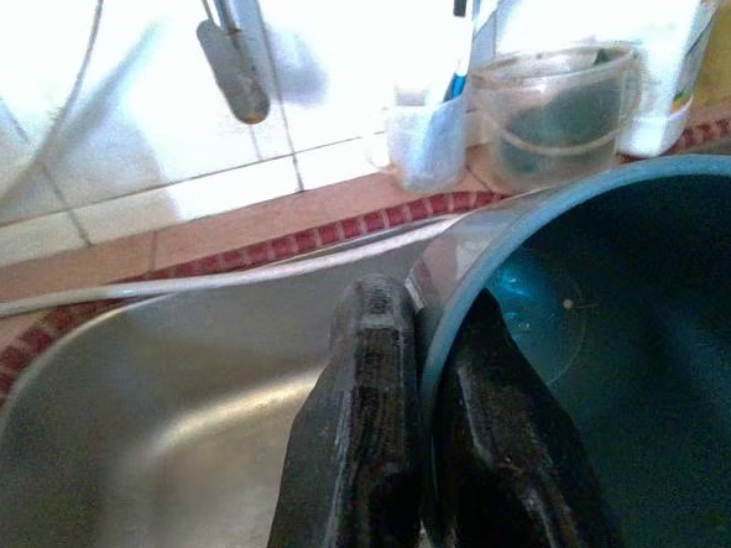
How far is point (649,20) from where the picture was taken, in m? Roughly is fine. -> 0.36 metres
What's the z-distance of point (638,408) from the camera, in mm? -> 109 millimetres
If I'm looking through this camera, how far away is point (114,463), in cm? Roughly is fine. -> 39 centimetres
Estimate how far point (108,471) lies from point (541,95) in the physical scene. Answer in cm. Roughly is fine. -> 43 centimetres
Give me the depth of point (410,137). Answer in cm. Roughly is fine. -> 39 centimetres
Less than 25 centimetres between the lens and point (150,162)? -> No
